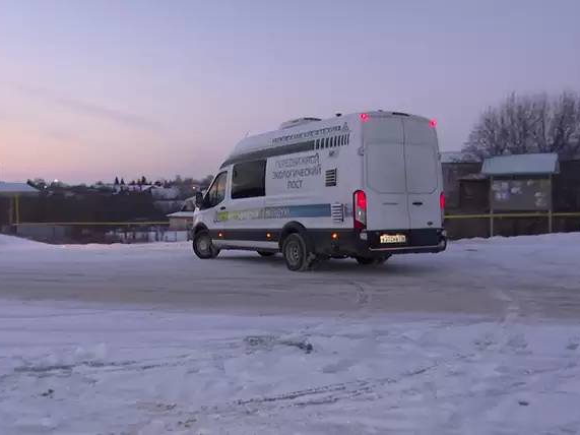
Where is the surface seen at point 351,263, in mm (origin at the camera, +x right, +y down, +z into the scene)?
(1393, 1043, 14000)

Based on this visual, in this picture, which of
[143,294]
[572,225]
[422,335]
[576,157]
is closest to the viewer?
[422,335]

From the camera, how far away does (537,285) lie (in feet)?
34.2

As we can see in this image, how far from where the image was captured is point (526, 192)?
38.9 metres

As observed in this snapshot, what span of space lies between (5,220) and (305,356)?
2795cm

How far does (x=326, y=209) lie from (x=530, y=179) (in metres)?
30.4

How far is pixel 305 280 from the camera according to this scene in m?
11.2

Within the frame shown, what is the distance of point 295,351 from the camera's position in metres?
5.69

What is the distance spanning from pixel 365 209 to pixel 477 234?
2037 cm

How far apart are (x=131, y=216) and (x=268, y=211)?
76.2ft

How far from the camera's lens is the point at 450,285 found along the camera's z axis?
10469mm

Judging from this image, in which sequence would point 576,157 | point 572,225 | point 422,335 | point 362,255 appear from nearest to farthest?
1. point 422,335
2. point 362,255
3. point 572,225
4. point 576,157

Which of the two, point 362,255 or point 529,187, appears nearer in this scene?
point 362,255

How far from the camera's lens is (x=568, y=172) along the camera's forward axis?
46670 mm

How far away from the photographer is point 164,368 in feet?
16.9

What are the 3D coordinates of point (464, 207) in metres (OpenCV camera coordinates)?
(13.61, -0.75, 48.82)

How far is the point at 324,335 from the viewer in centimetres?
627

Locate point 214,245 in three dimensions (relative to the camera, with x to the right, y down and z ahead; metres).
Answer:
(-1.87, 0.69, 15.25)

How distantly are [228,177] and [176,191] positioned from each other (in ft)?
121

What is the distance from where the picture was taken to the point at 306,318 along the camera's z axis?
738 cm

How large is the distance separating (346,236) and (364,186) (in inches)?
38.1

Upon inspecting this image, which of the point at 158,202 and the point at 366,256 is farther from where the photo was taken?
the point at 158,202

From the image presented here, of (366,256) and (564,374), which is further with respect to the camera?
(366,256)
